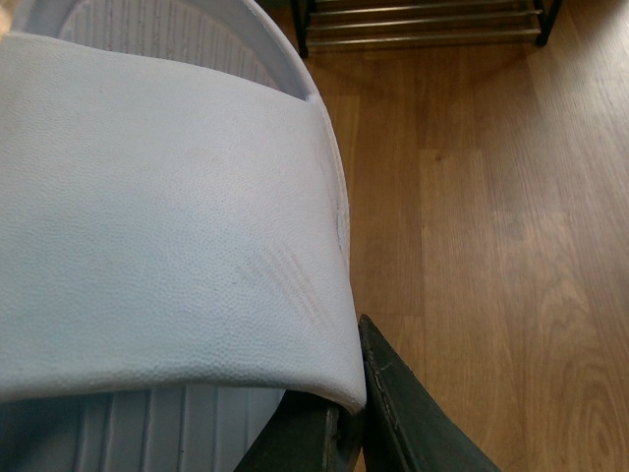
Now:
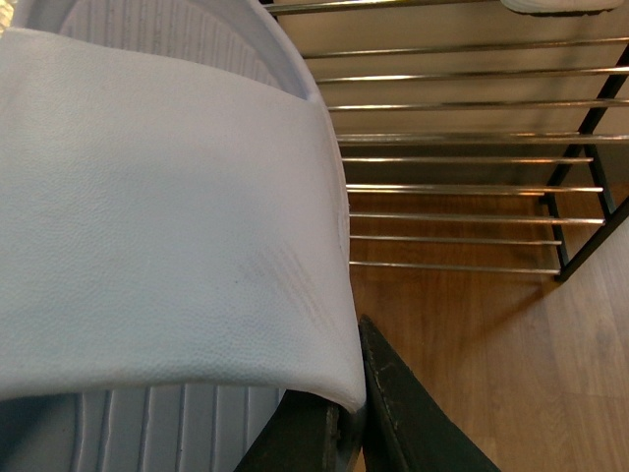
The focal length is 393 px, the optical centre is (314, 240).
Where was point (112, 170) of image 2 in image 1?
moved
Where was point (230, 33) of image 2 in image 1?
moved
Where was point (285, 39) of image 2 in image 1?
moved
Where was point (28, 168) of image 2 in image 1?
moved
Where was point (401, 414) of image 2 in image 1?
on the gripper
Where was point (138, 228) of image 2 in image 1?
moved
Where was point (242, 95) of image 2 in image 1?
moved
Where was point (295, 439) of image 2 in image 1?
on the gripper
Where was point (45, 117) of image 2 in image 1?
moved
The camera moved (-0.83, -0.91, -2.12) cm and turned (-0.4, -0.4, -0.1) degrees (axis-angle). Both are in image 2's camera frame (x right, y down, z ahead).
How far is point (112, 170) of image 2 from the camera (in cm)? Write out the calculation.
Match in image 1: it moved, so can't triangulate
Estimated depth ≈ 6.6 cm
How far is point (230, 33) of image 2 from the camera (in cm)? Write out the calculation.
Match in image 1: it moved, so can't triangulate
Estimated depth ≈ 11.1 cm
